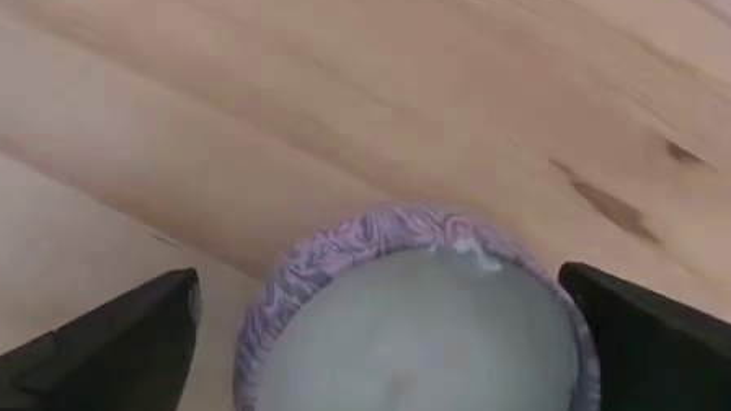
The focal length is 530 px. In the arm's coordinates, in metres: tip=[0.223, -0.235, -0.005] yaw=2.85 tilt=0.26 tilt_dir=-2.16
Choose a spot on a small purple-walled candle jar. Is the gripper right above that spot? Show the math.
Small purple-walled candle jar: pixel (413, 346)
Going straight down, the gripper lands at: (386, 286)
Gap right in the image ≈ 0.003 m
Gap up in the image ≈ -0.007 m
Image right, in the arm's axes = (cos(yaw), sin(yaw)) = (cos(2.85), sin(2.85)) = (-0.958, 0.287)
Image up, in the arm's axes = (-sin(yaw), cos(yaw)) = (-0.287, -0.958)
Move = gap right × image right + gap up × image up = 0.003 × (-0.958, 0.287) + (-0.007) × (-0.287, -0.958) = (-0.001, 0.008) m
Goal = tip + move = (0.223, -0.235) + (-0.001, 0.008) = (0.222, -0.227) m
Distance to move = √((-0.001)² + 0.008²) = 0.008 m
Lined up (within 0.02 m)? 0.008 < 0.02, so yes
